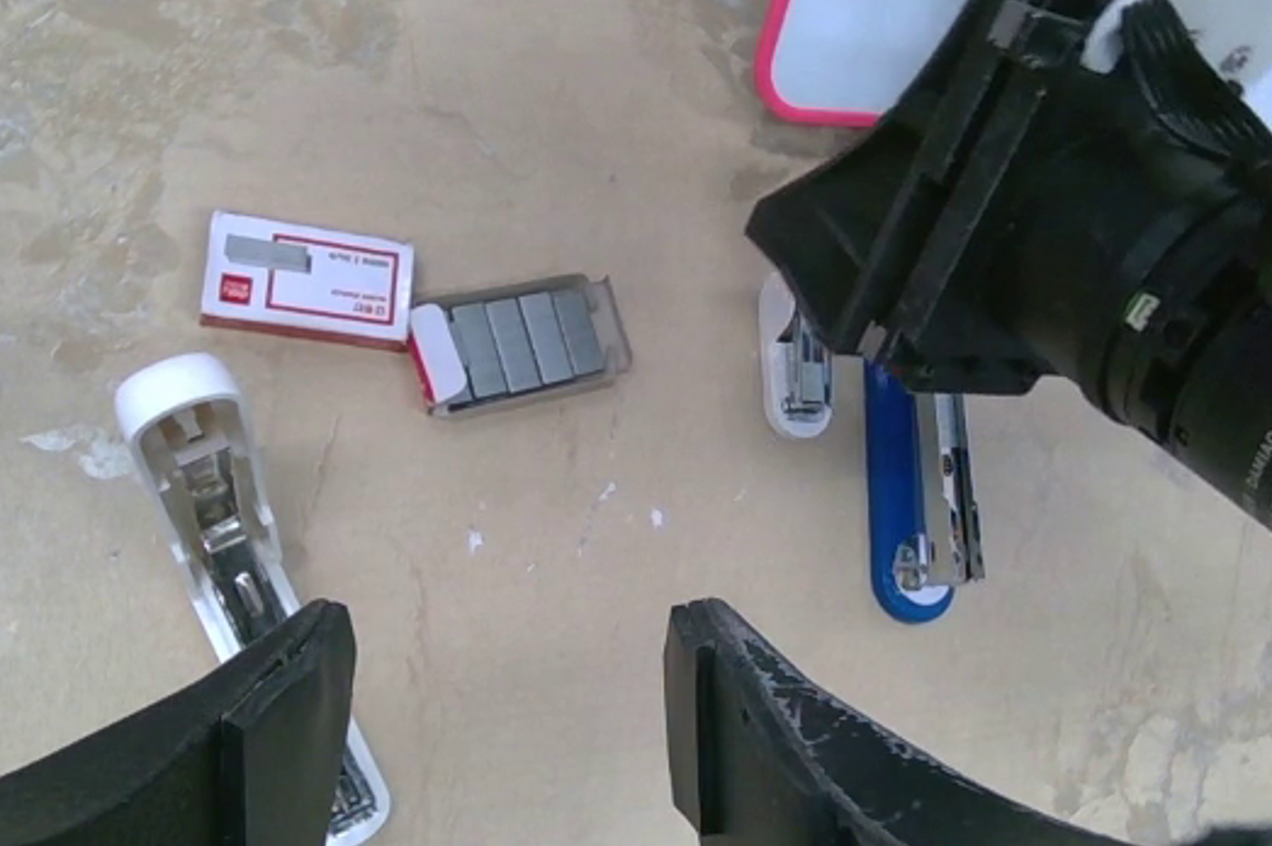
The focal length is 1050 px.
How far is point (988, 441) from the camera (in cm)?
45.7
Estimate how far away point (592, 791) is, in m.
0.369
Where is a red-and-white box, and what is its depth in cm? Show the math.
Position in the image: (300, 280)
Edge pixels: (207, 267), (410, 294)
Apparent size = √((410 - 207)² + (294 - 267)²) = 205 px
Actual size ≈ 6.7 cm
Distance from the camera = focal length × actual size / apparent size = 1050 × 6.7 / 205 = 34.3 cm
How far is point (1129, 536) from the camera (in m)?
0.475
